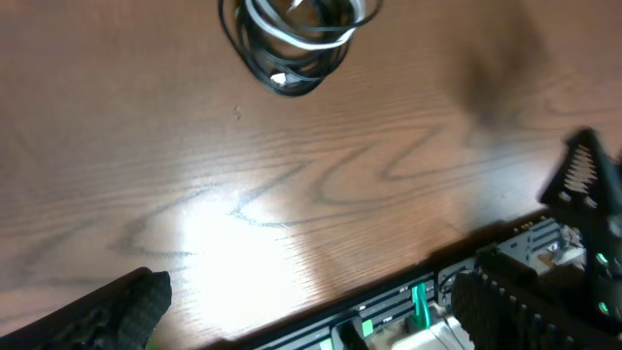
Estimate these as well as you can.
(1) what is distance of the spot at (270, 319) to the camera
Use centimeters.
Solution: It's about 40.1 cm away.
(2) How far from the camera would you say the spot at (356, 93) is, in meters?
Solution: The camera is 0.365 m from the spot at (356, 93).
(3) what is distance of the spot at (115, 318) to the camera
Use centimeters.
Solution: The spot at (115, 318) sits about 7.6 cm away.
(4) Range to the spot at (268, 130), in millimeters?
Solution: Roughly 337 mm from the viewpoint.
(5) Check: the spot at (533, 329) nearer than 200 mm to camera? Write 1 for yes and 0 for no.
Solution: 1
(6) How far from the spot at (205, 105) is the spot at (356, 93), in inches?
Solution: They're about 6.6 in apart.
